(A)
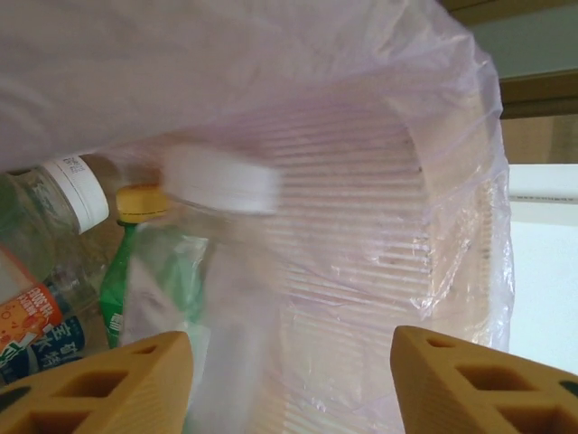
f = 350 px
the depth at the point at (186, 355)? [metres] Roughly 0.091 m from the viewpoint.
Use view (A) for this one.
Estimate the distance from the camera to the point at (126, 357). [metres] It's roughly 0.075 m from the lens.
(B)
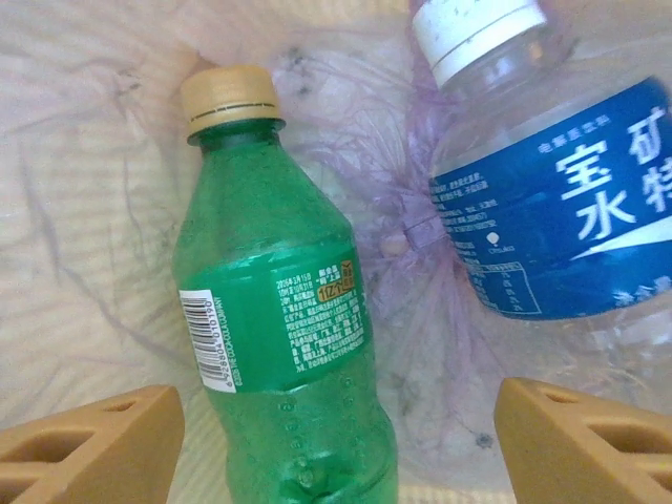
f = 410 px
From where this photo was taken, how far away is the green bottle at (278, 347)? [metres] Its depth is about 0.122 m.
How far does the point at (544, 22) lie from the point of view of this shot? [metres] About 0.102 m from the camera.
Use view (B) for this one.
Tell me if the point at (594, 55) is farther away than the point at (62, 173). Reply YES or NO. NO.
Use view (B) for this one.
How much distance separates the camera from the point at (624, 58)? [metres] 0.143 m from the camera.
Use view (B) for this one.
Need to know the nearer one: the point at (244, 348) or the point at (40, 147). The closer one is the point at (244, 348).
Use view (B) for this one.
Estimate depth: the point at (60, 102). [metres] 0.182 m, roughly.
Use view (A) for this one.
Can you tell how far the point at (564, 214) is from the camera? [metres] Looks like 0.352 m.
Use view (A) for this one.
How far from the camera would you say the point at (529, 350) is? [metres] 0.420 m or so.
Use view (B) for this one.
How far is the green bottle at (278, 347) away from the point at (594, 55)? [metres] 0.149 m
